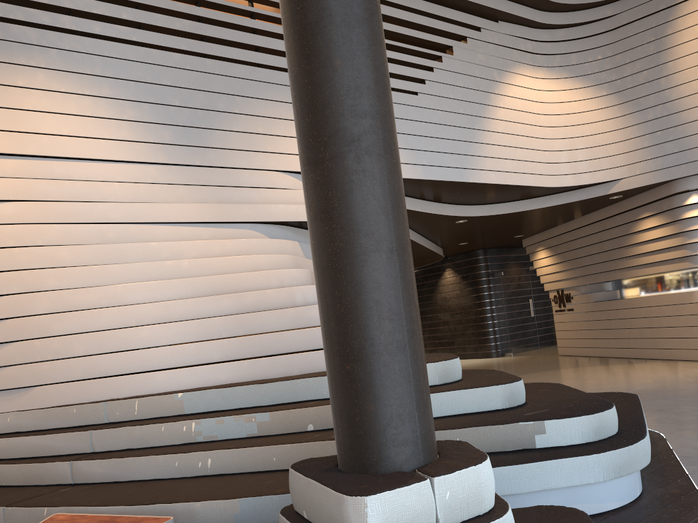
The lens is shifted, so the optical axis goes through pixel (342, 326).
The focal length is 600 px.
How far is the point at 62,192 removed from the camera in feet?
15.9

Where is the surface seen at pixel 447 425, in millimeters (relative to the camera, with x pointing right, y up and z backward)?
(641, -606, -3655)

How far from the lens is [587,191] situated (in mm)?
9175

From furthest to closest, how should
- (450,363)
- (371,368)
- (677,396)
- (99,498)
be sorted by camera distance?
1. (677,396)
2. (450,363)
3. (99,498)
4. (371,368)

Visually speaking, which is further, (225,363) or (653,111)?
(653,111)

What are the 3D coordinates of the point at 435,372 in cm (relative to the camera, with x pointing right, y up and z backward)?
(65, -32, -420)

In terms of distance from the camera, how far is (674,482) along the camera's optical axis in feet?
12.4

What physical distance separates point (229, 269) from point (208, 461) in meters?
1.98

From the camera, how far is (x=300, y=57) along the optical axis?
2.14 m

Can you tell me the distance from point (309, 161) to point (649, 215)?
883 centimetres

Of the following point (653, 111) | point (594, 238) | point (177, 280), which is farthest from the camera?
point (594, 238)

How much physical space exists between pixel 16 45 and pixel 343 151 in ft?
13.2

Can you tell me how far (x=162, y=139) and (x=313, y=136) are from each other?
12.2ft

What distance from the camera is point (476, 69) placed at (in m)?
8.03

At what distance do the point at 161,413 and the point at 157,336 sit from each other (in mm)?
654

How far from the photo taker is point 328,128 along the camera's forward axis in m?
2.10

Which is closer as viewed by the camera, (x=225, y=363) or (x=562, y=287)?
(x=225, y=363)

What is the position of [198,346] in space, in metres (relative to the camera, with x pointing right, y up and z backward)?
(-1.12, -0.15, -4.67)

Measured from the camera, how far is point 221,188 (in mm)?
5683

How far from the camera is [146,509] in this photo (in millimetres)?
3435

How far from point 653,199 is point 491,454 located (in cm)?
725

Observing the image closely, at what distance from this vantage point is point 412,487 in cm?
190

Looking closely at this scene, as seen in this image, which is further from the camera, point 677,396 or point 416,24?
point 416,24
